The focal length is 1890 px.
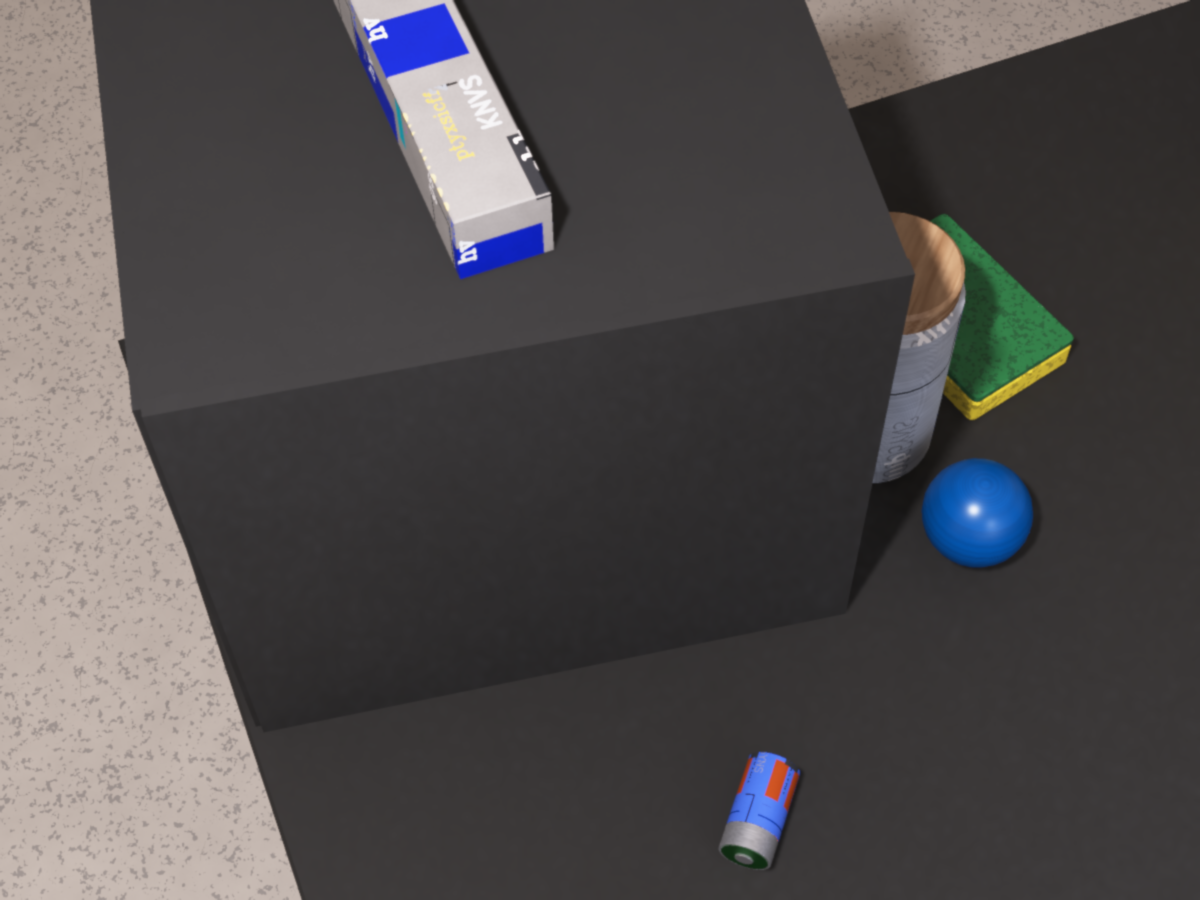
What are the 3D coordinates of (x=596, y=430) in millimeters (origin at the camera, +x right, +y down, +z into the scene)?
(-1, -8, 787)

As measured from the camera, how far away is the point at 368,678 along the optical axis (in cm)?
92.6

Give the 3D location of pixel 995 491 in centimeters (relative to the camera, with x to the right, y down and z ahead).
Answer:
(20.0, 2.1, 95.5)

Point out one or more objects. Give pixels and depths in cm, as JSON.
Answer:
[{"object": "battery", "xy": [759, 811], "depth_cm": 89.5}]

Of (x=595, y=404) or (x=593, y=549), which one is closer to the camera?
(x=595, y=404)

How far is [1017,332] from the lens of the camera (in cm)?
104.9

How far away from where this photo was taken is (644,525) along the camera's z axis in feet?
2.823

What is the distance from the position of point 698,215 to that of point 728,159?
1.28 inches

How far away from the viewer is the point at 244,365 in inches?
28.51

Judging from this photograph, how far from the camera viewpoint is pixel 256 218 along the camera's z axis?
76.4cm

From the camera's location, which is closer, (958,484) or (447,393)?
(447,393)

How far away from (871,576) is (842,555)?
0.236ft

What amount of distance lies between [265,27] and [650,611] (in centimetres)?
33.3

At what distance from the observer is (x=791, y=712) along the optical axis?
3.122 feet

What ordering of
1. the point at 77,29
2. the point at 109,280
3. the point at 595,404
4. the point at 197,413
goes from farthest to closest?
the point at 77,29
the point at 109,280
the point at 595,404
the point at 197,413

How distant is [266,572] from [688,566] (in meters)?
0.204

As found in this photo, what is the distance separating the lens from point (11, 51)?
2046 millimetres

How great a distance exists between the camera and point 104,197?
6.338ft
